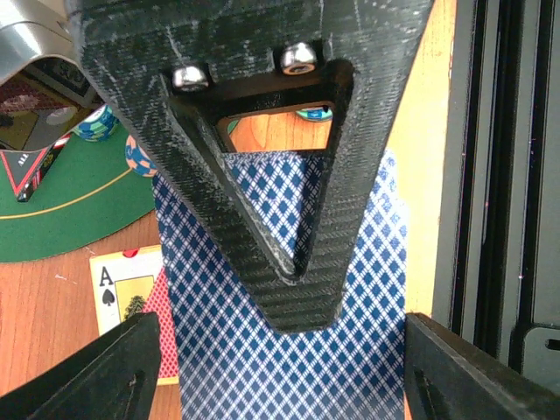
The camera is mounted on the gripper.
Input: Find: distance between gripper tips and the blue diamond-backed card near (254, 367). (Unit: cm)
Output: around 3.3 cm
